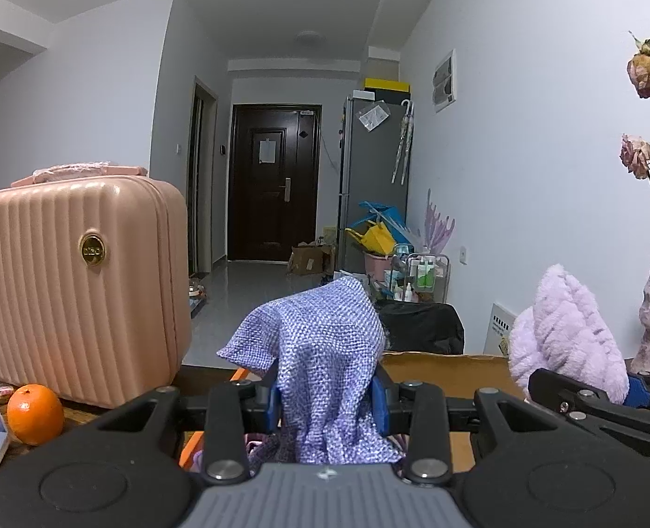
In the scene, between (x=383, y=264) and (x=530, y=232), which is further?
(x=383, y=264)

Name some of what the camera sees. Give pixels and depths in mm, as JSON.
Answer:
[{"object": "purple knit cloth", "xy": [326, 339], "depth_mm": 132}]

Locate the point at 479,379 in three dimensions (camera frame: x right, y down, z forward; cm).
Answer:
(17.1, 12.6, 34.4)

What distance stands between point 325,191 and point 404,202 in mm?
1869

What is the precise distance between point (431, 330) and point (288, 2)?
3.033 m

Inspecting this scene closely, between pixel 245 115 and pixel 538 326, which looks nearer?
pixel 538 326

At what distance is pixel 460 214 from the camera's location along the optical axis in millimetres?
1747

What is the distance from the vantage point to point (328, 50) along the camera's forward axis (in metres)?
3.617

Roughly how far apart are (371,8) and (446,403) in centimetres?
342.5

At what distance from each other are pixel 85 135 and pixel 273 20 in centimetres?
209.3

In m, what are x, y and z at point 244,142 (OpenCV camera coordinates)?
(-1.072, -1.619, 4.383)

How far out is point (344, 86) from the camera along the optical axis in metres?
4.206

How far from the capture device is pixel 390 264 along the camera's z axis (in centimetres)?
235.6

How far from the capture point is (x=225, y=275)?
385.0 cm

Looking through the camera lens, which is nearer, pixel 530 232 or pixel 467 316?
pixel 530 232

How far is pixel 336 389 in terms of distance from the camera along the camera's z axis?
126 mm

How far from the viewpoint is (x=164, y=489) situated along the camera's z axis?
0.047 meters

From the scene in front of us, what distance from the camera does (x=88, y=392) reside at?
0.279m
